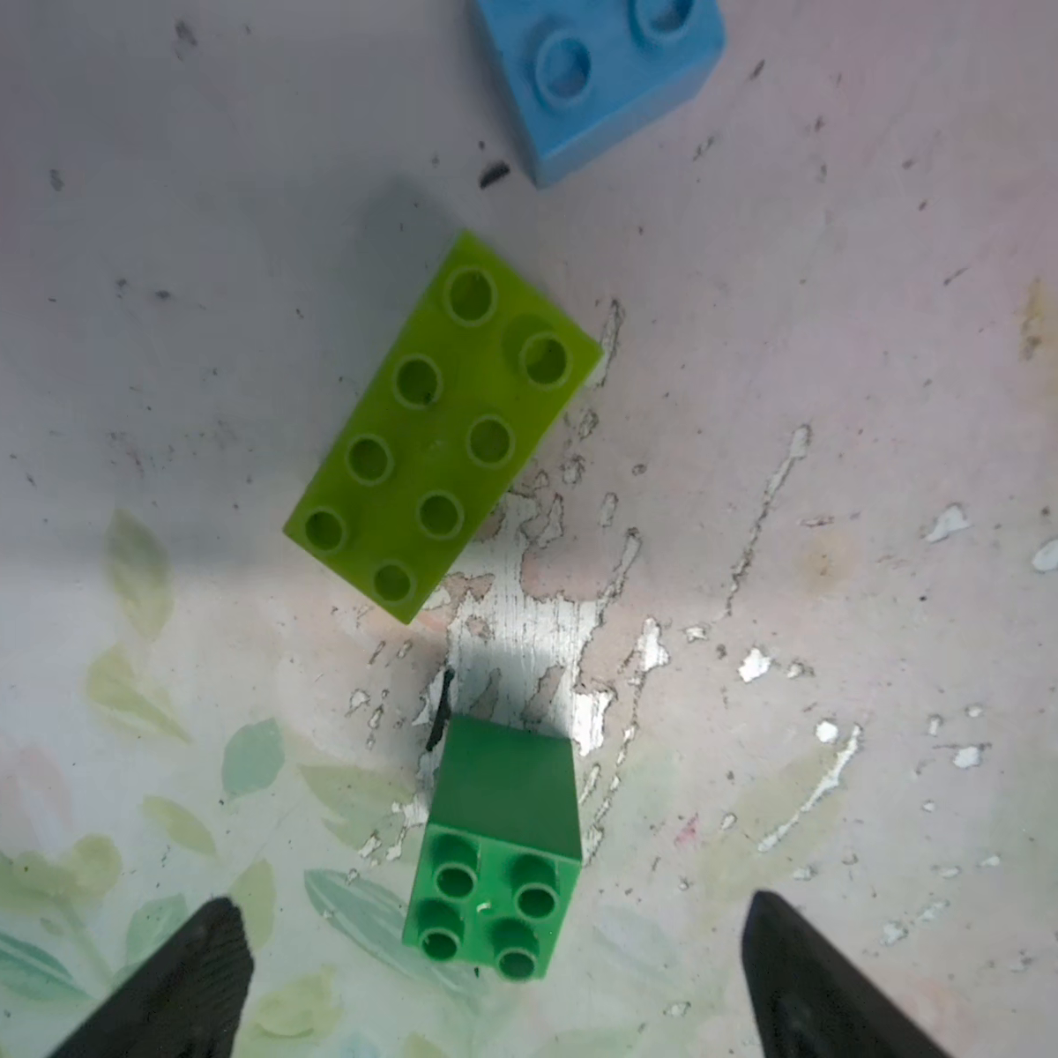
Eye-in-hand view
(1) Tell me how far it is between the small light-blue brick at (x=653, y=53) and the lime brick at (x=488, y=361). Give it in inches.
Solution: 1.9 in
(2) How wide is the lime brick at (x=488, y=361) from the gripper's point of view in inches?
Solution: 1.2 in
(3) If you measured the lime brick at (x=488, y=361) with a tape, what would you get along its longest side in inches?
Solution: 2.5 in
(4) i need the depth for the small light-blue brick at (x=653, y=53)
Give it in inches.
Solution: 3.6 in
